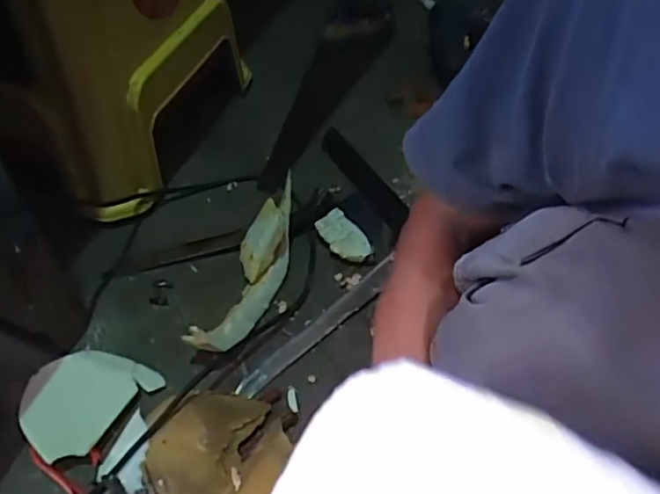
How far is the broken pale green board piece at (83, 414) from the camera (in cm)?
59.1
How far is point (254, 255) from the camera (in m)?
0.645
